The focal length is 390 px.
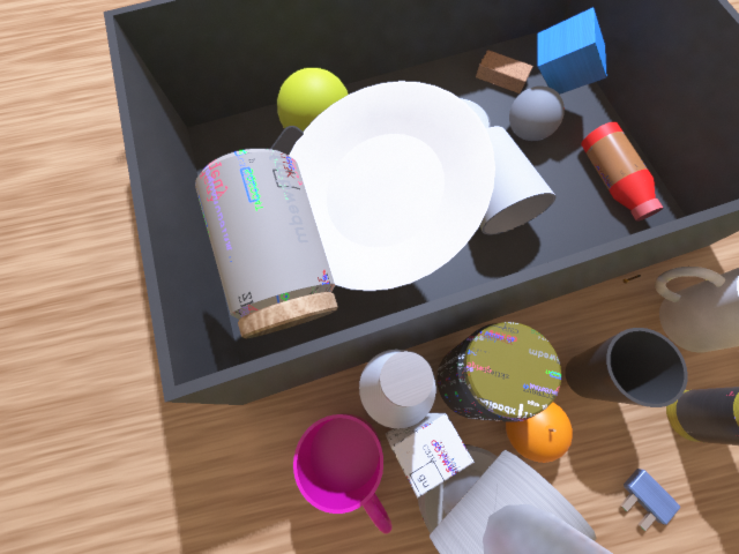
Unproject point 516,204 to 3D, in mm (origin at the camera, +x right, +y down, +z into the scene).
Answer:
(186, -91, 496)

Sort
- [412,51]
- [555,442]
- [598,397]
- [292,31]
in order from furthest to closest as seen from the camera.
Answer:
[412,51], [292,31], [598,397], [555,442]

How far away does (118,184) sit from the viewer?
0.53 meters

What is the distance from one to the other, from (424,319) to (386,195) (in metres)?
0.12

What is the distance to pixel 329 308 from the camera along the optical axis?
29.4cm

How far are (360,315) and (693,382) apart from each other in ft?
1.25

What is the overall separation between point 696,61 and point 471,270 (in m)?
0.33

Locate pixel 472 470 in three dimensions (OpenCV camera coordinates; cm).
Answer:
(9.9, 18.5, 37.5)

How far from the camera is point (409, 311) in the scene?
0.970ft

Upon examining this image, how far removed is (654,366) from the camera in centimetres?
37.6

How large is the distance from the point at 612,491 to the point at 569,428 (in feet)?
0.32

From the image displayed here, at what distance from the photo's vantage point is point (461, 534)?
10.00 inches

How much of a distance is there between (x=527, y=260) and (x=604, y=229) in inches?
4.38

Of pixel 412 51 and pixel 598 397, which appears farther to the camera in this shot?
pixel 412 51

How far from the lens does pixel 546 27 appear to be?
0.60 metres

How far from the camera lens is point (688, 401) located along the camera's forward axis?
1.325 feet

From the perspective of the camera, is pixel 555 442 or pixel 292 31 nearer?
pixel 555 442

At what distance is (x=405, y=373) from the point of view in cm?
22.2

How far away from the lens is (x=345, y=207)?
0.38m

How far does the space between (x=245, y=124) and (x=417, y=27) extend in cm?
27.0

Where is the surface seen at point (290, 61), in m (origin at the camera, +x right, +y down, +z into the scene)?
(-0.103, -0.281, 0.513)

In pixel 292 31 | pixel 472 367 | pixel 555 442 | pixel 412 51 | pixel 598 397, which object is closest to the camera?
pixel 472 367
